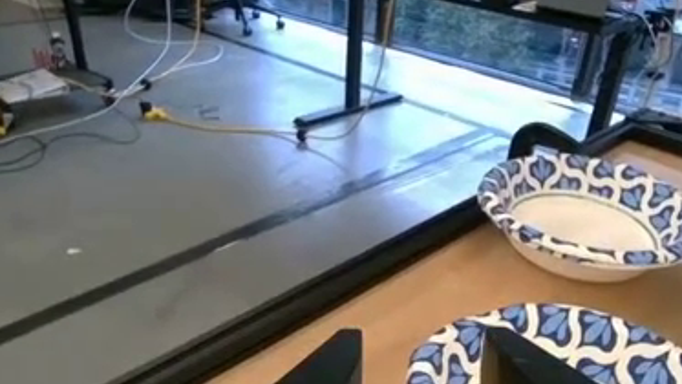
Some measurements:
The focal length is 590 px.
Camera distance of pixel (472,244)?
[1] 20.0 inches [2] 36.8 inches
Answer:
[1] 20.0 inches
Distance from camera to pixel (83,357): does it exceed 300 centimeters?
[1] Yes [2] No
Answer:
[2] No
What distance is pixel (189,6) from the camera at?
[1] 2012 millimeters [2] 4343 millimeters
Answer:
[2] 4343 millimeters
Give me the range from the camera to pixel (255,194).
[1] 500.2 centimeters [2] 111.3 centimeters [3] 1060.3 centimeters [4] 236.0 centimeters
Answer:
[4] 236.0 centimeters
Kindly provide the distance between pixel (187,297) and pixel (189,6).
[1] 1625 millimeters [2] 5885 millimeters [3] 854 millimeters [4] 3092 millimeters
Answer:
[4] 3092 millimeters
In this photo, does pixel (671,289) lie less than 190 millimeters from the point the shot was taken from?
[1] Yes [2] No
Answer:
[2] No
